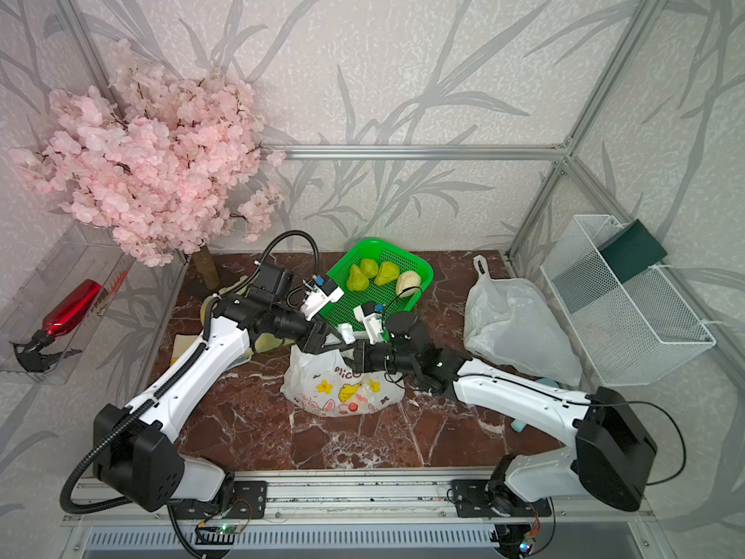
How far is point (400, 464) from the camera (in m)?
0.80
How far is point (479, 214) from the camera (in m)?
1.16
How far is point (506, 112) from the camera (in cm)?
90.6
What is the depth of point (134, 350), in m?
1.00
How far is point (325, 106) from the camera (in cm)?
89.1
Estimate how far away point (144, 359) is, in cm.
102.8
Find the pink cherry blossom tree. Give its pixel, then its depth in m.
(165, 164), 0.732 m
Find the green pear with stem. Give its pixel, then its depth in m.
(356, 282), 1.071 m
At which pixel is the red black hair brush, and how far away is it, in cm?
(31, 354), 59.6 cm
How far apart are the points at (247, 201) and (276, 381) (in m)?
0.47
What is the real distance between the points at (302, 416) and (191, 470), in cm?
36.2
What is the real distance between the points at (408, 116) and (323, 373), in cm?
69.2
